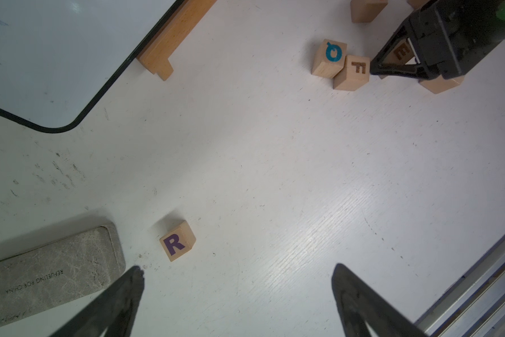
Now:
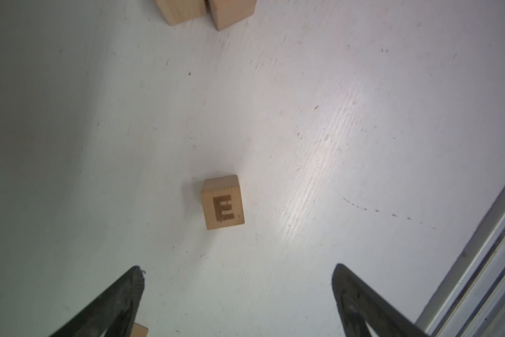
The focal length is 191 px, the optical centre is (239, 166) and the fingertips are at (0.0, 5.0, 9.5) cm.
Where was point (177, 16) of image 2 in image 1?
[319, 72]
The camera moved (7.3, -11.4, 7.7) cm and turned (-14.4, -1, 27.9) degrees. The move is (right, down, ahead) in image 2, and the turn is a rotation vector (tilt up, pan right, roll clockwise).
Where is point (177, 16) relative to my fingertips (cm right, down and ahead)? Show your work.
Match in image 1: (319, 72)
Lens distortion: small
Without the rotation = (319, 72) rotated by (14.4, 1, -27.9) degrees = (262, -33)
Disparity in x = 262 − 177 = 85 px
Pixels from centre = 262 − 239 = 23 px
Depth = (focal length × move right − pixels from centre × move ahead) ÷ disparity = (191 × 7.3 − 23 × 7.7) ÷ 85 = (1394.3 − 177.1) ÷ 85 = 1217.2 ÷ 85 = 14.3 cm
Right of the camera ≈ -4.6 cm
Down from the camera ≈ -10.6 cm
Offset = (right, down, depth) − fingertips = (-4.6, -10.6, 14.3) − (0.0, 5.0, 9.5) = (-4.6, -15.6, 4.8) cm
Between the fingers? no
